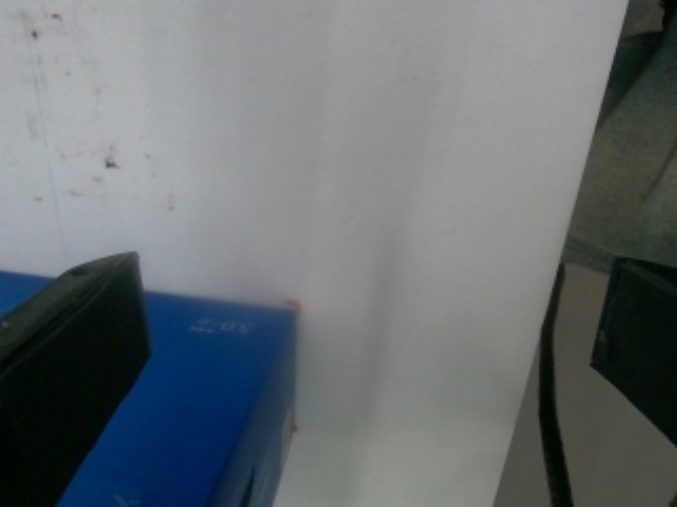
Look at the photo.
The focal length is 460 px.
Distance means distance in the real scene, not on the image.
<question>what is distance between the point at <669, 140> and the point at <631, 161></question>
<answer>2.6 cm</answer>
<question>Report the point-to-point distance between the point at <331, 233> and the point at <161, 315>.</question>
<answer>10.8 cm</answer>
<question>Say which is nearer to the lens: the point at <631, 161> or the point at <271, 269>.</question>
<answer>the point at <271, 269></answer>
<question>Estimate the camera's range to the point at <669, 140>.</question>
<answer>32.3 cm</answer>
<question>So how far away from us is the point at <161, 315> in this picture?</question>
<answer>25.9 cm</answer>
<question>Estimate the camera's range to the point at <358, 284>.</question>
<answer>26.7 cm</answer>
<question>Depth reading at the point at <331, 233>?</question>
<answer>25.8 cm</answer>
